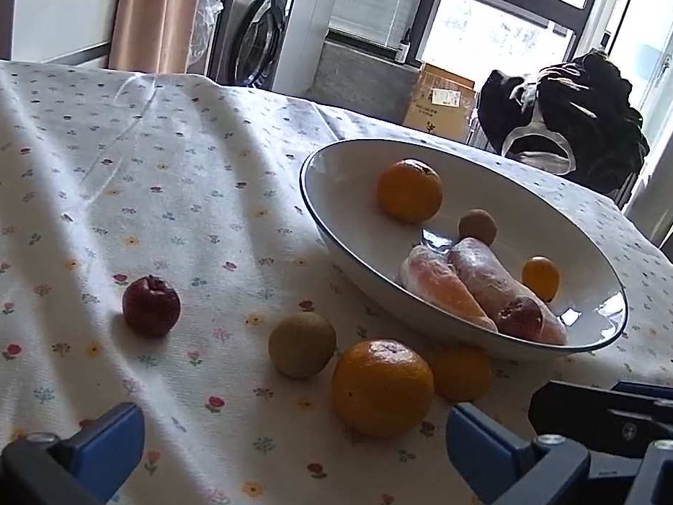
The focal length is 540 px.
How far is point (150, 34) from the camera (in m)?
1.084
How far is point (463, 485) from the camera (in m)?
0.190
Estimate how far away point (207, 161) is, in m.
0.350
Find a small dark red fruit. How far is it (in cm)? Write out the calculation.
Location: (149, 300)
Edges: (129, 285), (171, 327)
Span in the image = sqrt((171 - 129)^2 + (327 - 285)^2) = 59 px
Real span: about 2.4 cm
Depth = focal length * real span / span in the image = 540 * 2.4 / 59 = 22.0 cm
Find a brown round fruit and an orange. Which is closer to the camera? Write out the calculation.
Brown round fruit: pixel (301, 346), depth: about 20.6 cm
Orange: pixel (381, 385), depth: about 18.3 cm
Depths: 18.3 < 20.6
Answer: orange
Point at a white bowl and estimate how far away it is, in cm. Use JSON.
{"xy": [333, 167], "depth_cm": 31.6}
